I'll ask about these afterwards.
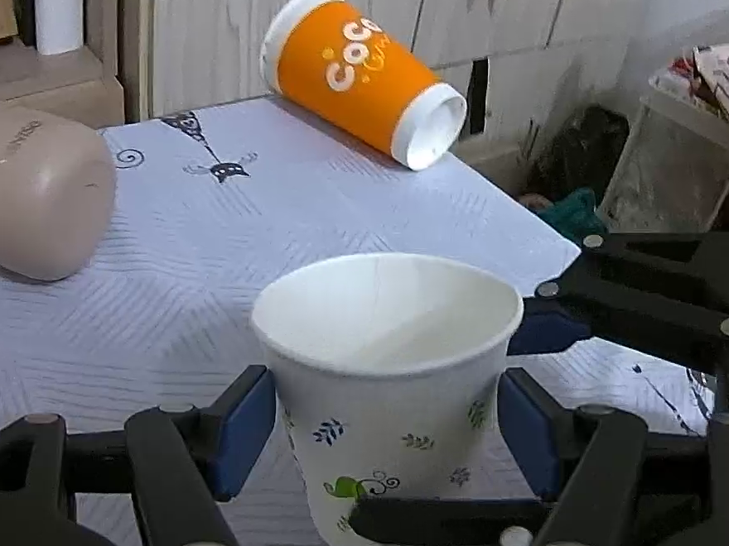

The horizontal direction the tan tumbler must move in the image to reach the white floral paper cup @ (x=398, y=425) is right.
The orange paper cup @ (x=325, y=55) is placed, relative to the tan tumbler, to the right in this shot.
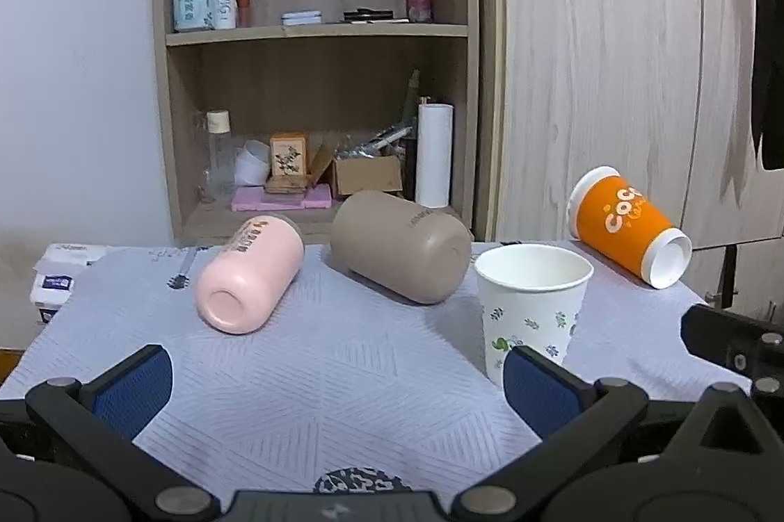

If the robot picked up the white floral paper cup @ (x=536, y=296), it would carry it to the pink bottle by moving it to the left in the frame.
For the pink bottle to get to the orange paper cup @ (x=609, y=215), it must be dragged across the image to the right.
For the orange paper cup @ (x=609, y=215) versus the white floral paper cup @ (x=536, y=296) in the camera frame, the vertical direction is up.
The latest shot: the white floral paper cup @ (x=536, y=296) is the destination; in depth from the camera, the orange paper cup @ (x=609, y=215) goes closer
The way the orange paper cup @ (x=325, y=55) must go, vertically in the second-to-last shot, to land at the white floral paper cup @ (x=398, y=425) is down.
